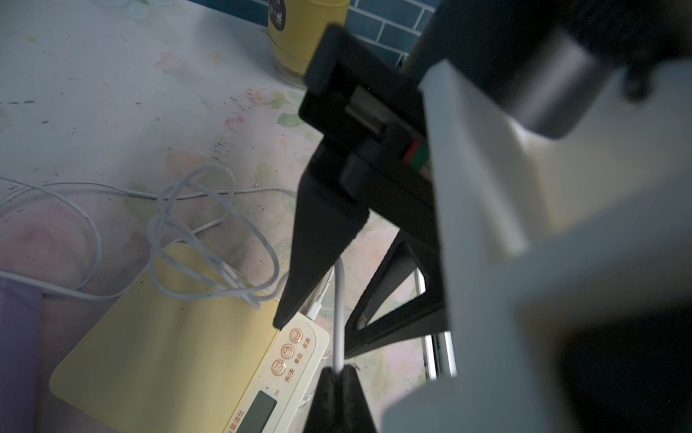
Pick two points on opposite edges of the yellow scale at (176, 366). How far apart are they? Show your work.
Physical span ~ 17.4 cm
Edges: (82, 340), (305, 390)
Span in pixels = sqrt((305 - 82)**2 + (390 - 340)**2) = 229 px
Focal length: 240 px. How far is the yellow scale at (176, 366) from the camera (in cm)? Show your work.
Distance from the camera = focal length * physical span / span in pixels = 240 * 17.4 / 229 = 18.2 cm
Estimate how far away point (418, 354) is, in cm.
27.8
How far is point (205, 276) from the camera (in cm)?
21.8
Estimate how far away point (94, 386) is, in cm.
17.1
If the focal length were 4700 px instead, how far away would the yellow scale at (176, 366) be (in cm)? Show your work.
Distance from the camera = focal length * physical span / span in pixels = 4700 * 17.4 / 229 = 357.1 cm
